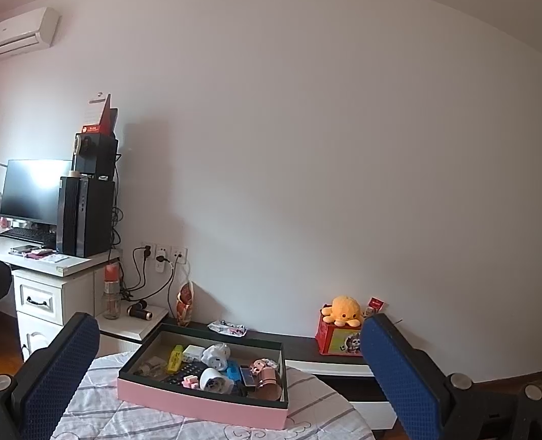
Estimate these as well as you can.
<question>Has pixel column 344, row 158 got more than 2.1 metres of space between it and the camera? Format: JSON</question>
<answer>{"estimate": false}</answer>
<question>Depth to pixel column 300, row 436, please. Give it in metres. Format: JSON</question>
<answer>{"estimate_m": 0.405}</answer>
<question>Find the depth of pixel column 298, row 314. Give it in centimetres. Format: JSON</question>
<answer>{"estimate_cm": 156.8}</answer>
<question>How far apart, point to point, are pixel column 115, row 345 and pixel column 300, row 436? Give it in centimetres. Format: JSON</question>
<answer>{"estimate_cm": 107.7}</answer>
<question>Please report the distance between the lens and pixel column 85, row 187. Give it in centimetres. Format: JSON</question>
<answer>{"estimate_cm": 119.6}</answer>
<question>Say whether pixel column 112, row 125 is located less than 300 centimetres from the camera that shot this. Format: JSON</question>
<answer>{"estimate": true}</answer>
